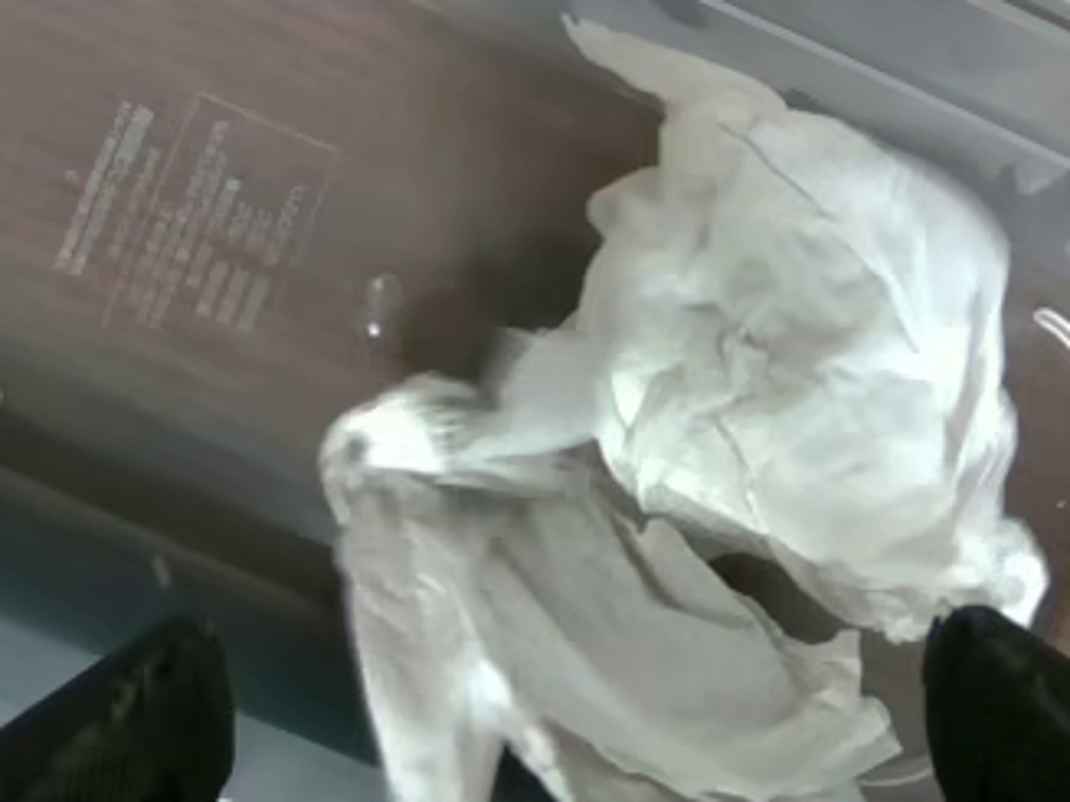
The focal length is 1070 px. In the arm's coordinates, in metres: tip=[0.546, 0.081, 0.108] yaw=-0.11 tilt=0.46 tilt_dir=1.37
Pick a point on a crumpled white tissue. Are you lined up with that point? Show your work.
Crumpled white tissue: pixel (786, 384)
Spot straight below the gripper: (541, 503)
Offset right in the picture ≈ 0.037 m
Offset up in the picture ≈ 0.019 m
Picture right, in the arm's axes = (cos(yaw), sin(yaw)) = (cos(-0.11), sin(-0.11)) = (0.994, -0.110)
Picture up, in the arm's axes = (-sin(yaw), cos(yaw)) = (0.110, 0.994)
Move = offset right × picture right + offset up × picture up = 0.037 × (0.994, -0.110) + 0.019 × (0.110, 0.994) = (0.039, 0.015) m
New position = tip + move = (0.546, 0.081) + (0.039, 0.015) = (0.585, 0.096) m
Distance to move = √(0.039² + 0.015²) = 0.042 m
Lined up (within 0.02 m)? 0.042 ≥ 0.02, so no
